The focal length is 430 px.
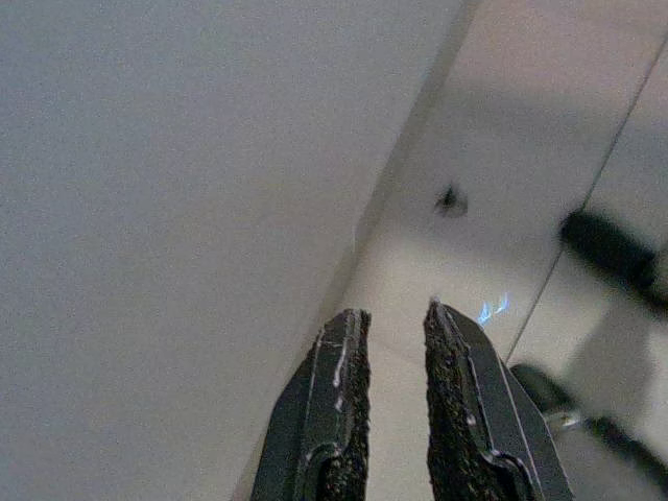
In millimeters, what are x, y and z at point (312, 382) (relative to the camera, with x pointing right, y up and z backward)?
(-5, -25, -81)

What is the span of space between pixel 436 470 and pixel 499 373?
0.025 metres

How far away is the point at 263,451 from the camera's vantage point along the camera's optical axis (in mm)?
70

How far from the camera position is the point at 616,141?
628 millimetres

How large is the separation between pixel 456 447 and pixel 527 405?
0.014 m

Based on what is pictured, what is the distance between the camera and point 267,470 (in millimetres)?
66

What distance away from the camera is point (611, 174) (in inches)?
24.62

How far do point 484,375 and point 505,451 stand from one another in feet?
0.048

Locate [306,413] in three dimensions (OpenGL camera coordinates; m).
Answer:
(-0.006, -0.029, -0.075)

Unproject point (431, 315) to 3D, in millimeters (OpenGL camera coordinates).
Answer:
(23, -16, -102)

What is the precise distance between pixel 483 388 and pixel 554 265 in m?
0.634

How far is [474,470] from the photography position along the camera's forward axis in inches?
2.69

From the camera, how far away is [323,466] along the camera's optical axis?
6.6 cm

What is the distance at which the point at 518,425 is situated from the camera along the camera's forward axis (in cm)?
6.9

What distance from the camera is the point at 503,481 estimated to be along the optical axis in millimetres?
65

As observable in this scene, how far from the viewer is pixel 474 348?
3.34 inches
